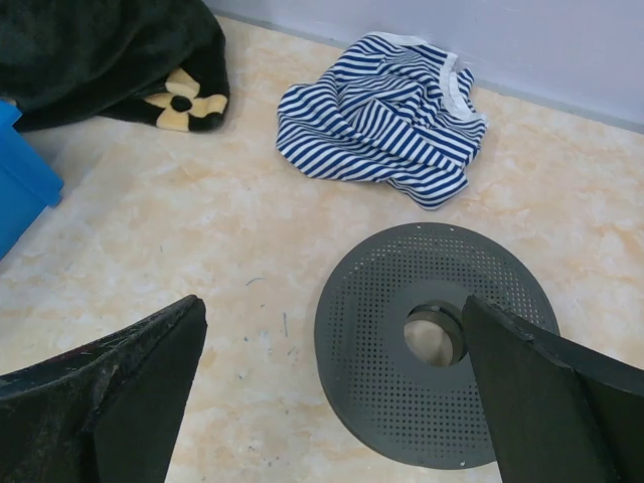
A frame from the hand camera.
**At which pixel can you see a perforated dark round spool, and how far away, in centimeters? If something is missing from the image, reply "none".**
<426, 404>, 32.1 cm

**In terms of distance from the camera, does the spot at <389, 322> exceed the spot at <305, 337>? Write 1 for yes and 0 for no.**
0

